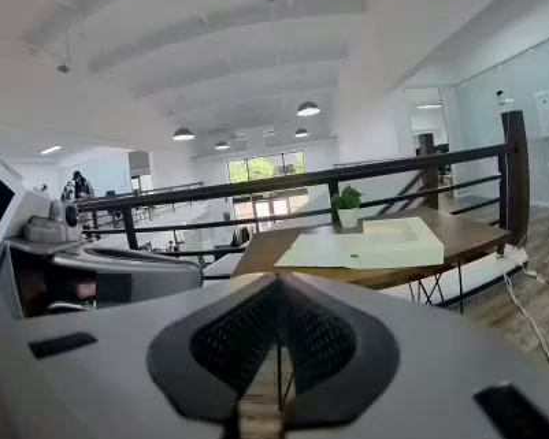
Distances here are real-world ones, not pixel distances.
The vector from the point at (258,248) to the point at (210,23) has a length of 3.78 m.
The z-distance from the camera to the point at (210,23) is 2.41 m.
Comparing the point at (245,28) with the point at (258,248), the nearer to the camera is the point at (258,248).
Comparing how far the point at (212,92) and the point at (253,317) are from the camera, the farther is the point at (212,92).
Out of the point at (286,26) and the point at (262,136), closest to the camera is the point at (286,26).
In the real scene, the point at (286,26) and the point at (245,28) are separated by 0.75 m, point to point.
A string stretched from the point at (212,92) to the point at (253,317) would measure 5.63 m.
